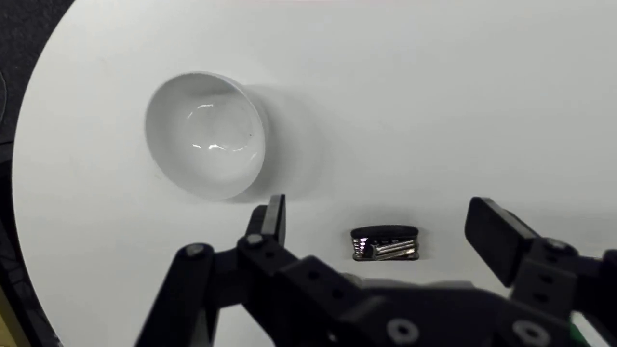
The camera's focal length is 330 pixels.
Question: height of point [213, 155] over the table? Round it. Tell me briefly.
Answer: Its height is 2 cm.

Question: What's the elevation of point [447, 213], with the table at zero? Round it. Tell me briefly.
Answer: Its height is 0 cm.

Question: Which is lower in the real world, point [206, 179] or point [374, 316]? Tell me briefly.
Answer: It's point [206, 179].

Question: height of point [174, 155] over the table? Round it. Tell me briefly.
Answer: Its height is 6 cm.

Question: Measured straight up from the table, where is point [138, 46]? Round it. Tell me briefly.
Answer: Its height is 0 cm.

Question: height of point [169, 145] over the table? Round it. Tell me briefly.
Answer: It's 6 cm up.

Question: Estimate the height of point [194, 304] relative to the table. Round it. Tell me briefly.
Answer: Its height is 36 cm.

